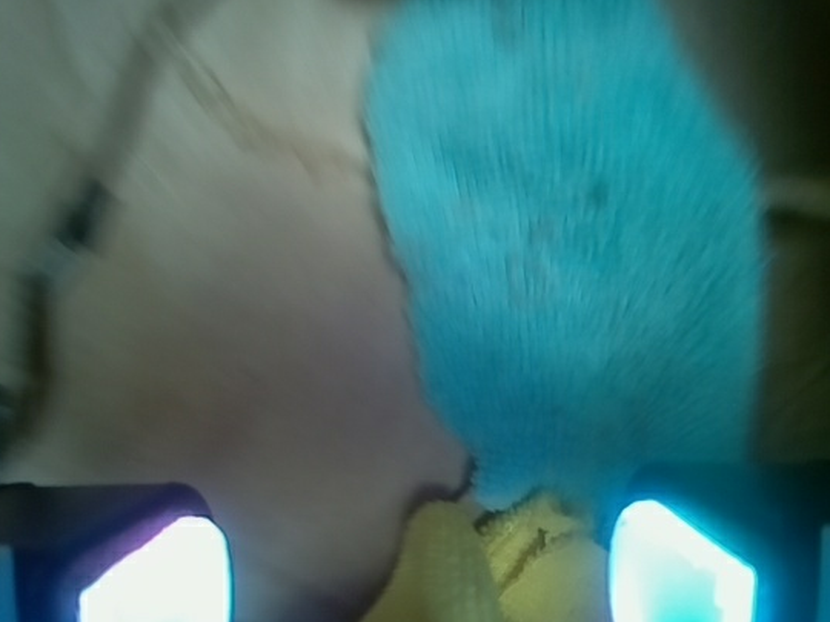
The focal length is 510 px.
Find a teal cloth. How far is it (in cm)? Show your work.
Pixel: (574, 223)
Edges: (397, 259), (752, 172)
Size in pixels = sqrt((752 - 397)^2 + (259 - 172)^2) = 366 px
Real size: about 7.4 cm
Distance from the camera = focal length * real size / size in pixels = 510 * 7.4 / 366 = 10.3 cm
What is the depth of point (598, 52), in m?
0.09
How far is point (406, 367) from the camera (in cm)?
10.7
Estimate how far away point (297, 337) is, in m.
0.10
